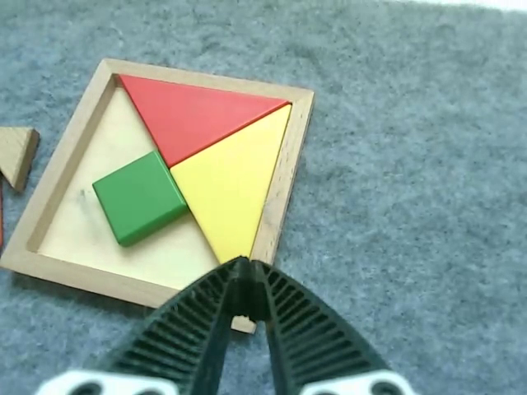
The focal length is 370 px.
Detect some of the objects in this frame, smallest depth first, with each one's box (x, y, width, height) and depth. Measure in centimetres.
1. green block: [93, 151, 96, 95], 17.0 cm
2. yellow triangle block: [170, 105, 121, 158], 17.1 cm
3. wooden puzzle tray: [0, 59, 314, 249], 17.9 cm
4. red triangle block: [120, 75, 169, 93], 18.6 cm
5. wooden triangle block: [0, 127, 39, 65], 18.9 cm

